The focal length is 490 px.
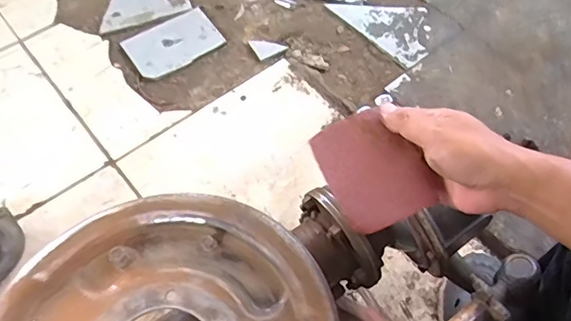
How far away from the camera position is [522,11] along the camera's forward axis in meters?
1.061

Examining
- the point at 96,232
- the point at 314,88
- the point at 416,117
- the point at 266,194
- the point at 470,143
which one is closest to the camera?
the point at 470,143

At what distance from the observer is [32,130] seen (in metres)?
1.042

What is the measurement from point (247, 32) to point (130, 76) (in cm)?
26.0

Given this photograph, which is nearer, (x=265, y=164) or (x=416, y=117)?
(x=416, y=117)

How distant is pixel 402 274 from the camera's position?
0.809 meters

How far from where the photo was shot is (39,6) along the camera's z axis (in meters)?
1.214

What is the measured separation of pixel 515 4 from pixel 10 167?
1.096 m

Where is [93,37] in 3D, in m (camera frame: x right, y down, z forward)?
(-0.398, -0.264, 1.151)

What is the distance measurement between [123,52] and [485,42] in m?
0.779

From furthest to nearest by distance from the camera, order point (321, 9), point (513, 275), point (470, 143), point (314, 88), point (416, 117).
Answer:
point (321, 9), point (314, 88), point (513, 275), point (416, 117), point (470, 143)

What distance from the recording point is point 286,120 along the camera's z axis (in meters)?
0.991

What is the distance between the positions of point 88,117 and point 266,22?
42.1 cm

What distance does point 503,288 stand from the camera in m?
0.446

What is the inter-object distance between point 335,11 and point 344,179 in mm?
786

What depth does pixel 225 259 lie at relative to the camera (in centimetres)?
48.1

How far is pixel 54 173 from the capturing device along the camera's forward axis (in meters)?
0.986

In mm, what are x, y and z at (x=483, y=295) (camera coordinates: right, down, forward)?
(189, 129, 440)

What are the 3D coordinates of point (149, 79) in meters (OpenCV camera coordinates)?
(-0.270, -0.167, 1.085)

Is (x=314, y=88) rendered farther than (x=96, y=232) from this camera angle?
Yes

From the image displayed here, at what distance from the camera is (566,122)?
0.896m

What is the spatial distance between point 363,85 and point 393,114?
638 mm

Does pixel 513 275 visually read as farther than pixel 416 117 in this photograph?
Yes
